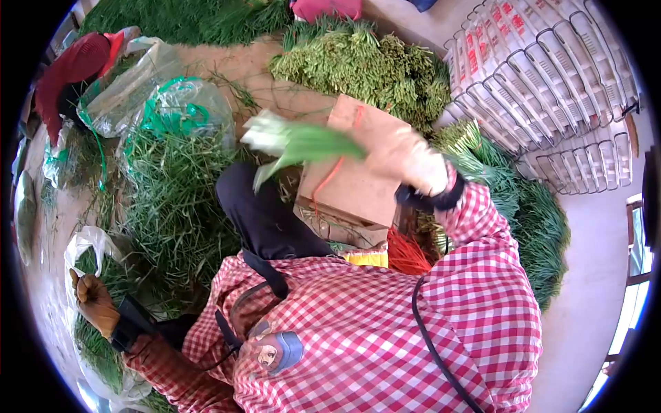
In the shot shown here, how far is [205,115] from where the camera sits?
1.899ft

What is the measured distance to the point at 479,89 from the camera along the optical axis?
636 mm

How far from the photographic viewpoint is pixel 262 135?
31.2 cm

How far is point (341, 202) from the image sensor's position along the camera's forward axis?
56.5cm

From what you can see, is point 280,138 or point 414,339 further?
point 280,138

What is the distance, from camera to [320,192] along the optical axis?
549 mm

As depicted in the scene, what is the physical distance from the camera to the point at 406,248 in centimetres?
78.3

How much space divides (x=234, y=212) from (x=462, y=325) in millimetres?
390

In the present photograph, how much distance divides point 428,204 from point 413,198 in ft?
0.08

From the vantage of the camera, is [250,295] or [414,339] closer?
[414,339]

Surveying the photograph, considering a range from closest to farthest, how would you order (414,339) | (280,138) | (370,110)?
1. (414,339)
2. (280,138)
3. (370,110)

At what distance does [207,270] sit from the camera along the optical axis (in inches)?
22.29

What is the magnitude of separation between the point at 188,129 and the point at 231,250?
1.326ft

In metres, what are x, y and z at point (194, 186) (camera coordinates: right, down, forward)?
(-0.422, -0.039, 0.538)

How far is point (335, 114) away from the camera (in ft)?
1.99

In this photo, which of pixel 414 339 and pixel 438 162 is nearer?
pixel 414 339

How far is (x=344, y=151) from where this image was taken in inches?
11.46

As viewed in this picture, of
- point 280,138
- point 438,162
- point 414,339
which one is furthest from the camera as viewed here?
point 280,138

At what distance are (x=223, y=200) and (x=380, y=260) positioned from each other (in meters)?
0.43

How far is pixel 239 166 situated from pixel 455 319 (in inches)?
15.23

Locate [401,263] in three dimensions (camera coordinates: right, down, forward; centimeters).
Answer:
(25.2, 25.0, 77.3)

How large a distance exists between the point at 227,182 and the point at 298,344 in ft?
0.98

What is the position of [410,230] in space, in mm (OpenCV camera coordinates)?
(323, 134, 879)
